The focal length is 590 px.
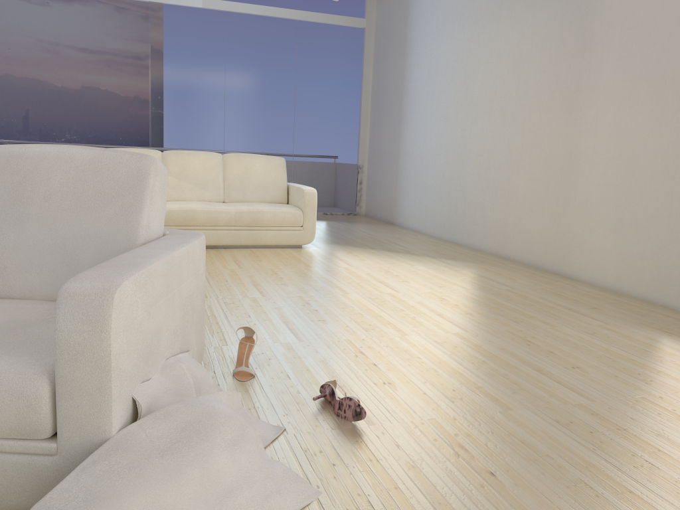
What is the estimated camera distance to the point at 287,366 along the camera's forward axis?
2429mm

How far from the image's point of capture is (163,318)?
159 centimetres

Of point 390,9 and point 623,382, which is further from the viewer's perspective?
point 390,9

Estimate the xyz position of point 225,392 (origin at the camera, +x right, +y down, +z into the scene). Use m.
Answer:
(-0.31, 0.37, 1.58)

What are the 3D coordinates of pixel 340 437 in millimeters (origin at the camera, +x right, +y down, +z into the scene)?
(1, 570, 1835)

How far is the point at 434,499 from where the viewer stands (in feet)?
5.01

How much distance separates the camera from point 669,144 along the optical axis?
381 cm

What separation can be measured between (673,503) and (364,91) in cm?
781

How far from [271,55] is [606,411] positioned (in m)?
7.23

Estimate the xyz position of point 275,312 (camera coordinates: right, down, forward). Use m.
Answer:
(-0.35, 0.32, 3.26)

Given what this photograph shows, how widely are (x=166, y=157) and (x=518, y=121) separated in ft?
10.9

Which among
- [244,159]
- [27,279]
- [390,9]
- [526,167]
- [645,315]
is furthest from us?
[390,9]

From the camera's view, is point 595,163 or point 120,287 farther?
point 595,163

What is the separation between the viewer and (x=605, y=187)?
434 centimetres

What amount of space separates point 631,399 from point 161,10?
746cm

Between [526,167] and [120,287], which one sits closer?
[120,287]

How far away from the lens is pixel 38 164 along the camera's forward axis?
1859mm

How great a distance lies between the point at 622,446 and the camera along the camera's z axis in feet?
6.13

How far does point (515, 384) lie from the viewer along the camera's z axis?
2358 millimetres

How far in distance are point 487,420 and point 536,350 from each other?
36.0 inches

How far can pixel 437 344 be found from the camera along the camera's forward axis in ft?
9.24

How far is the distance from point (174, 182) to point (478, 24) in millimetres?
3415

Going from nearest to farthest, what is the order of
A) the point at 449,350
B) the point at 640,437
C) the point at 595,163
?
the point at 640,437, the point at 449,350, the point at 595,163
